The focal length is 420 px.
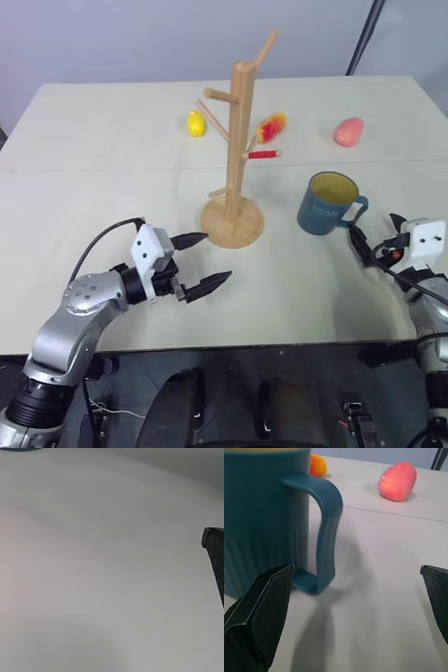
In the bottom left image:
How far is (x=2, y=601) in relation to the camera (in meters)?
0.201

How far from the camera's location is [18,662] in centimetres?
17.8

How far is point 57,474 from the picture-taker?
293mm

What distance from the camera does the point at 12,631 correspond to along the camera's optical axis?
19.0 cm

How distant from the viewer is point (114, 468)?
1.037 feet

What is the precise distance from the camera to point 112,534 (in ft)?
0.846

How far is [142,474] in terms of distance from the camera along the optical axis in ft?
1.040

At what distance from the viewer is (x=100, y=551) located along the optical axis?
0.244 meters

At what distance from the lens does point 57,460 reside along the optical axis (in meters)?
0.307

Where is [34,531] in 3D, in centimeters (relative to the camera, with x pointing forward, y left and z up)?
(24.5, 4.6, 1.7)
